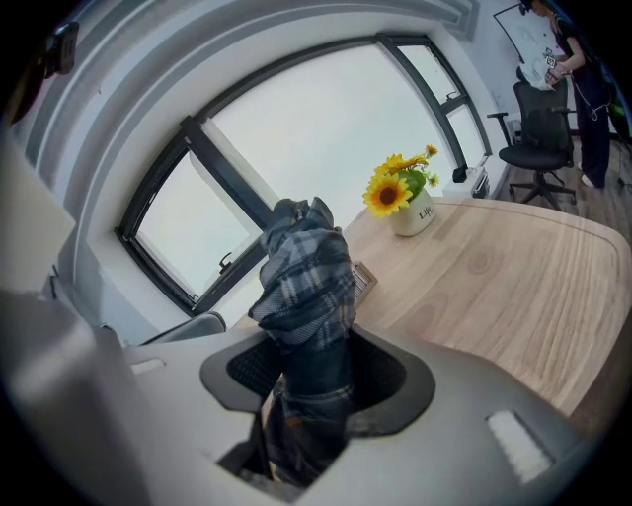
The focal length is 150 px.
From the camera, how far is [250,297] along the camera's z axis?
0.967 meters

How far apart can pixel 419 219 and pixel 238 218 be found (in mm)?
915

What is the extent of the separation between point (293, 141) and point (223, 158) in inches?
16.47

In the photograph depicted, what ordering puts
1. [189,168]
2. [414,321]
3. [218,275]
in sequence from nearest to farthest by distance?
[414,321], [189,168], [218,275]

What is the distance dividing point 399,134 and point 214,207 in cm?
137.9

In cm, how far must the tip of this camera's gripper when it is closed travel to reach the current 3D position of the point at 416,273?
23.8

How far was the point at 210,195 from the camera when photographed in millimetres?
762

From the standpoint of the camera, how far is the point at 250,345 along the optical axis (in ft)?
0.227

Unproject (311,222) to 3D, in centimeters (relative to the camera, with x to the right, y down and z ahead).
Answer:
(-0.5, -2.0, 10.9)

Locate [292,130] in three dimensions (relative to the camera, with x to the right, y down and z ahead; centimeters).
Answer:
(-15.4, -72.9, 75.9)

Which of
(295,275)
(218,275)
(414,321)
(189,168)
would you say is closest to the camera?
(295,275)

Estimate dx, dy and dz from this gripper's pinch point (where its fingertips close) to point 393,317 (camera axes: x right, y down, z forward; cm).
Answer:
(13.1, 5.8, 11.2)

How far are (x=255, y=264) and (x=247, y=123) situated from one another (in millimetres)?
883

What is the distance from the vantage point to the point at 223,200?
0.788 meters

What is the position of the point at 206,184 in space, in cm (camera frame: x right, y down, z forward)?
(-67.2, -40.0, 73.4)

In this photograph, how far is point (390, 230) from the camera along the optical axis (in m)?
0.405

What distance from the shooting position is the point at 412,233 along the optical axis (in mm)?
318

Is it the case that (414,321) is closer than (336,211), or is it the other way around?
(414,321)

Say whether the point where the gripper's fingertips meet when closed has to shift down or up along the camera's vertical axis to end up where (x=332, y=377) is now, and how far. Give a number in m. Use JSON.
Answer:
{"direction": "down", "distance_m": 0.028}

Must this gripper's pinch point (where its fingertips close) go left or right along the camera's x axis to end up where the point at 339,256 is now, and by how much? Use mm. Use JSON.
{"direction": "right", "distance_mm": 21}

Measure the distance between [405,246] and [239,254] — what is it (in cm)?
92.5

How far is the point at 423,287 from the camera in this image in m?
0.219

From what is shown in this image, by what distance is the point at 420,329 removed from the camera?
0.173 m

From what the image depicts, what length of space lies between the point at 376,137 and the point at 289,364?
1.226 metres

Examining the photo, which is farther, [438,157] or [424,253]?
[438,157]

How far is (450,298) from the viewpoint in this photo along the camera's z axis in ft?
0.557

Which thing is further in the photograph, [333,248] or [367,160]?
[367,160]
